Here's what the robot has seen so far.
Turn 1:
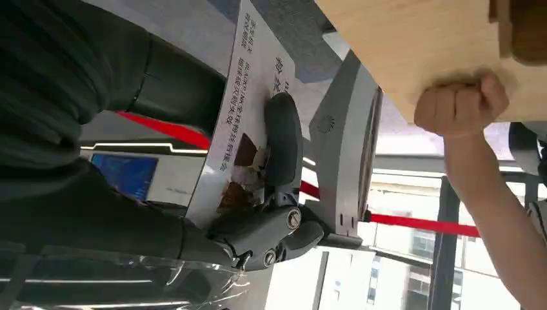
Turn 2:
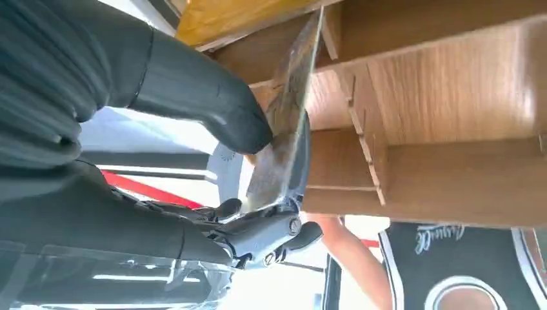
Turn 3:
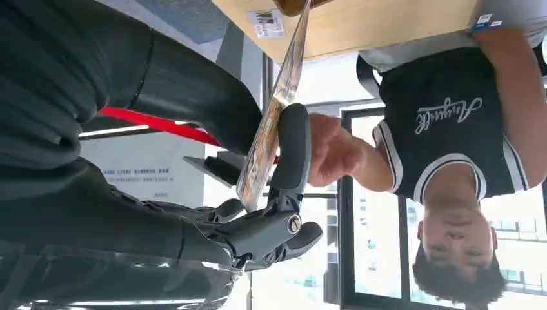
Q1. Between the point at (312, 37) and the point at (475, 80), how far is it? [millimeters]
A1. 355mm

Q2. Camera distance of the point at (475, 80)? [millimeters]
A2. 580mm

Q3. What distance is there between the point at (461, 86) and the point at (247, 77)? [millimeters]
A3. 1036mm

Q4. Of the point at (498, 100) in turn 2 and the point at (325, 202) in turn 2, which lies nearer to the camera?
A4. The point at (498, 100) in turn 2

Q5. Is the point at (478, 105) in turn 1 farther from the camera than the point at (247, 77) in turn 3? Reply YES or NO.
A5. NO

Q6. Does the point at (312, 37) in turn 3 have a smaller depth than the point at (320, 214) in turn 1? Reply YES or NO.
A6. YES

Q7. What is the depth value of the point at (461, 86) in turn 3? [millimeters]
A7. 591mm

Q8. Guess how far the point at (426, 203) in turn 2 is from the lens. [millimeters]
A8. 208mm

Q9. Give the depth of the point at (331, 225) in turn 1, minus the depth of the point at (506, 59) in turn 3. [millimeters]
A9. 601mm

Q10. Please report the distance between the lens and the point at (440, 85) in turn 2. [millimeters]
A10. 182mm

